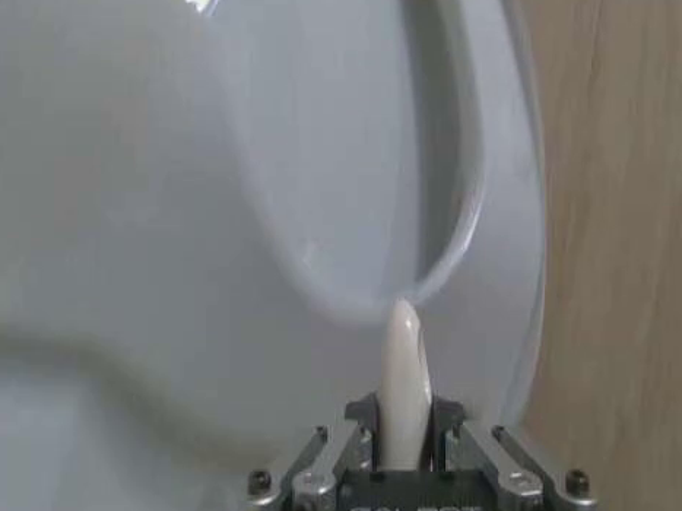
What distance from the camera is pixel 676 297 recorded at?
1.640 ft

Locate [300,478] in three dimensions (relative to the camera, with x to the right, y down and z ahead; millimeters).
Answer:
(-11, 45, 127)

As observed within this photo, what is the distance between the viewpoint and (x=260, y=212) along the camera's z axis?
0.725 ft

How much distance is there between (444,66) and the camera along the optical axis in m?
0.367

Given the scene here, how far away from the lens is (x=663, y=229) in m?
0.526

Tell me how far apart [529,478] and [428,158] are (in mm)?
274

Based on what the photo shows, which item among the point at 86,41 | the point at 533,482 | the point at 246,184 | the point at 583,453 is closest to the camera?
the point at 533,482

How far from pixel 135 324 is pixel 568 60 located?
67.6 cm

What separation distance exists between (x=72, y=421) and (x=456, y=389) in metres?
0.226

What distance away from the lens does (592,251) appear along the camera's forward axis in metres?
0.585

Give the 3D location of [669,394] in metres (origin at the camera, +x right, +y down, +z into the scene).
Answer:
(0.362, 0.115, 0.484)

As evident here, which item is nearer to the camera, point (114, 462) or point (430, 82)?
point (114, 462)

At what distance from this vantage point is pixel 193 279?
0.210 meters

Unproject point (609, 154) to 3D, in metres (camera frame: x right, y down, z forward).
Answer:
(0.356, -0.101, 0.597)

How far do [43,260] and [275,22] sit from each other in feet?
0.548

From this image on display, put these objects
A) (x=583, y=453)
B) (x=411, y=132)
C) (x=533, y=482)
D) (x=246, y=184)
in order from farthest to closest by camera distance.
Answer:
(x=583, y=453) → (x=411, y=132) → (x=246, y=184) → (x=533, y=482)

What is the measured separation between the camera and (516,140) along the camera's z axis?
36.2cm

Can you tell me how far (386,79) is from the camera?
36.0cm

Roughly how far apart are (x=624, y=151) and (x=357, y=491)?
0.602 meters

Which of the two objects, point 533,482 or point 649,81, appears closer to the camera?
point 533,482

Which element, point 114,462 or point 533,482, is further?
point 114,462

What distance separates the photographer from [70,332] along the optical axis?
0.194 m

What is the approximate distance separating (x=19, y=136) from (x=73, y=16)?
35 mm
